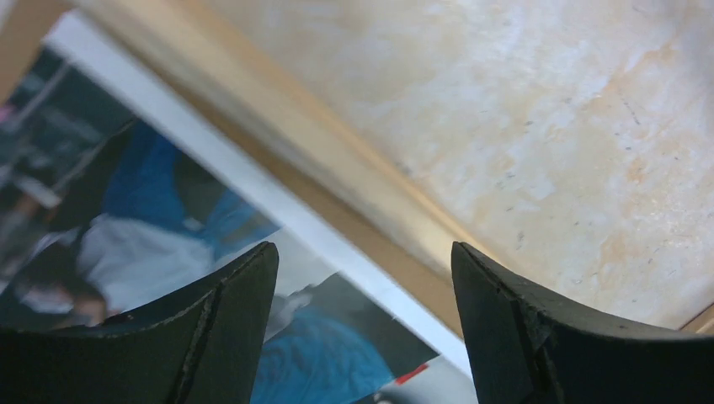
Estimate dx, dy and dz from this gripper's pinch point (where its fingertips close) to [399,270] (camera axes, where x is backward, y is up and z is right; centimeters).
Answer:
(-5.3, -1.9, 2.0)

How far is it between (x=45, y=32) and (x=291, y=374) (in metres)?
0.209

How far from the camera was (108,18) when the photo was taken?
151 mm

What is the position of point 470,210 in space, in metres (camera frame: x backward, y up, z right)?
(-0.199, -0.005, 0.059)

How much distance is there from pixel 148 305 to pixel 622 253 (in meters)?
0.247

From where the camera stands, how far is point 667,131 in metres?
0.193

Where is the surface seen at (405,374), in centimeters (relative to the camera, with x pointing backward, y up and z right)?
(-22.9, -10.9, 2.7)

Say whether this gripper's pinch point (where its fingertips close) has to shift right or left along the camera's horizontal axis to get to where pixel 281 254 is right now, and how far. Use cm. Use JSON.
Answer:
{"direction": "left", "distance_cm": 4.3}

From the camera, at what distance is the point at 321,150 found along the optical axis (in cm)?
17.8

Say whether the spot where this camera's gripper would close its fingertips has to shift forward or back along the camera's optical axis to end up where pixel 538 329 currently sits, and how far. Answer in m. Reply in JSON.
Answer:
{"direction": "back", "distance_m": 0.074}

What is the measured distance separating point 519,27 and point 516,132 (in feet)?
0.162

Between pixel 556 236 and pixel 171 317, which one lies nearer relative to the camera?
pixel 171 317

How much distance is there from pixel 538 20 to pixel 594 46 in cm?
3.3

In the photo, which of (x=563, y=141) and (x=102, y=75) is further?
(x=563, y=141)

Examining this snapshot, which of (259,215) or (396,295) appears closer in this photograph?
(259,215)

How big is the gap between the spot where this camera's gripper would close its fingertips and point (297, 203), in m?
0.050

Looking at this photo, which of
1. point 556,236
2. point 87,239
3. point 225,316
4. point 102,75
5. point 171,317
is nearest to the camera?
point 171,317

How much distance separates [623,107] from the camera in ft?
0.611

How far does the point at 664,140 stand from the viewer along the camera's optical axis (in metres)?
0.195

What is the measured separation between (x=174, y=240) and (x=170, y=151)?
0.046 meters

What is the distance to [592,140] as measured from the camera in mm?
191

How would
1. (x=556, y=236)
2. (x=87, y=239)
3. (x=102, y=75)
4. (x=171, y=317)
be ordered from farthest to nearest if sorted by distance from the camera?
(x=556, y=236) > (x=87, y=239) > (x=102, y=75) > (x=171, y=317)

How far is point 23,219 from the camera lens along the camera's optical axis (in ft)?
0.565

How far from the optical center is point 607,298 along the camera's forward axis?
229 millimetres

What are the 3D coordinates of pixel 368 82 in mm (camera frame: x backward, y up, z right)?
(-171, 56, 3)

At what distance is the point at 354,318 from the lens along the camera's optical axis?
211mm

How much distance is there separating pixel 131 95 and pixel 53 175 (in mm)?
54
